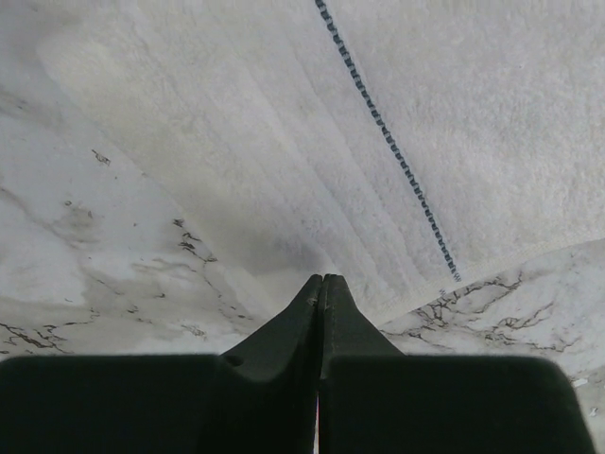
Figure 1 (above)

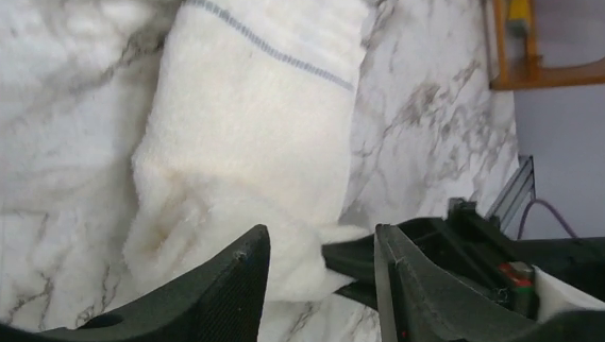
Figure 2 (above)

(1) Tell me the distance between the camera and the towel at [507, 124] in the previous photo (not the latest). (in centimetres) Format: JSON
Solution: {"answer_cm": 13.9}
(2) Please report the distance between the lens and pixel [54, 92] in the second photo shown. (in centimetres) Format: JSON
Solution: {"answer_cm": 19.3}
